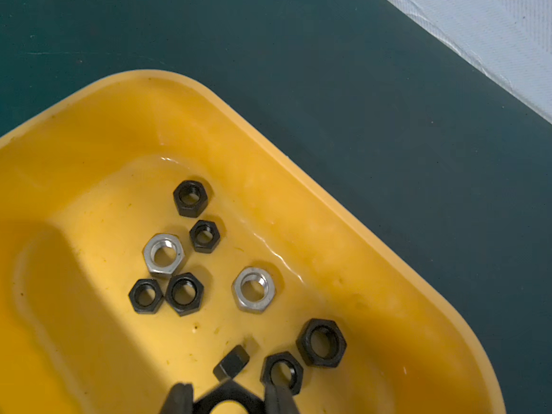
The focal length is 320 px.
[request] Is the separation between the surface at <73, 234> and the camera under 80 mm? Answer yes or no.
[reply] No
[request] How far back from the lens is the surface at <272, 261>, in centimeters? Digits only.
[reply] 21.4
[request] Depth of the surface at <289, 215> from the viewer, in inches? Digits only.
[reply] 7.4
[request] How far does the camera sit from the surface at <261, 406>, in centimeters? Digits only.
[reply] 8.8
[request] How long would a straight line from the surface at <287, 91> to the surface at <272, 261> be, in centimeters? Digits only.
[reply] 15.4
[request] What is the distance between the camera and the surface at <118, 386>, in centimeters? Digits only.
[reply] 16.0
